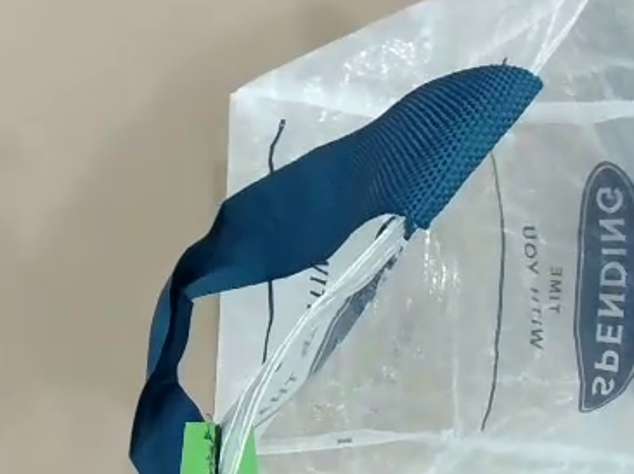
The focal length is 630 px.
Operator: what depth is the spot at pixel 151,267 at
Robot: 37.3 centimeters
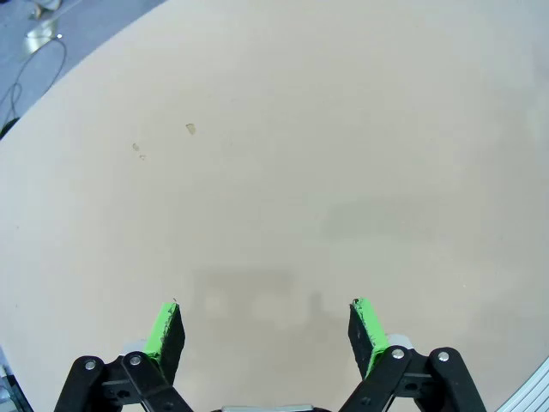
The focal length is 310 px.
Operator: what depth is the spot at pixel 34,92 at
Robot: 137.4 centimeters
